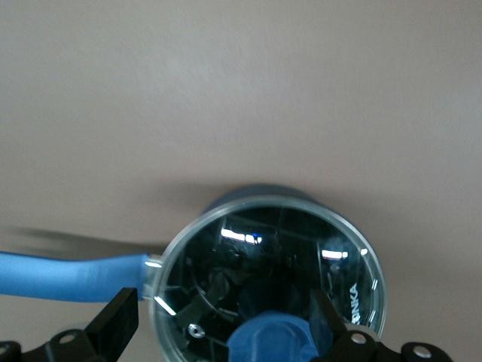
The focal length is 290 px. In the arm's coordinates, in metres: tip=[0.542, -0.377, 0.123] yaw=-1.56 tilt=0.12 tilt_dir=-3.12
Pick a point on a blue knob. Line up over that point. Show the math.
Blue knob: pixel (271, 342)
Where the gripper would land: (228, 257)
Gap right in the image ≈ 0.026 m
Gap up in the image ≈ -0.028 m
Image right, in the arm's axes = (cos(yaw), sin(yaw)) = (cos(-1.56), sin(-1.56)) = (0.011, -1.000)
Image up, in the arm's axes = (-sin(yaw), cos(yaw)) = (1.000, 0.011)
Move = gap right × image right + gap up × image up = 0.026 × (0.011, -1.000) + (-0.028) × (1.000, 0.011) = (-0.028, -0.026) m
New position = tip + move = (0.542, -0.377) + (-0.028, -0.026) = (0.514, -0.403) m
Length of the move = √((-0.028)² + (-0.026)²) = 0.038 m
Lined up already (within 0.02 m)? 0.038 ≥ 0.02, so no
